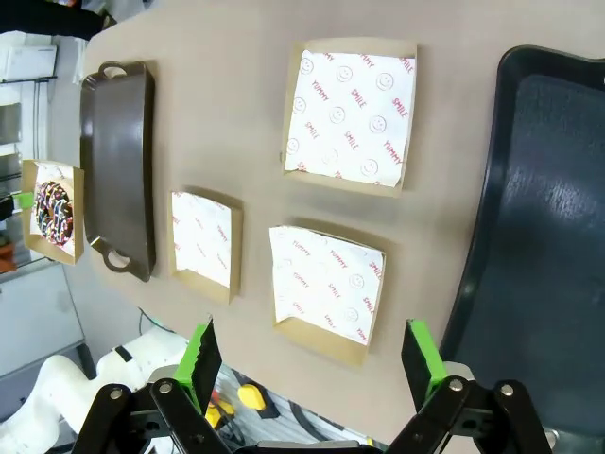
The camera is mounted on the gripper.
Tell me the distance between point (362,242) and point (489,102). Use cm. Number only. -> 19.3
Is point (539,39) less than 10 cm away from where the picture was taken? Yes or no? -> No.
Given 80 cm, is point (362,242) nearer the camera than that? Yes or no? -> Yes.
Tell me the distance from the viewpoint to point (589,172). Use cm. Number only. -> 22.2
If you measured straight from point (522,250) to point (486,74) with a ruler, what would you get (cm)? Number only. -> 16.4
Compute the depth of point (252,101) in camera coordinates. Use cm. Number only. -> 39.6
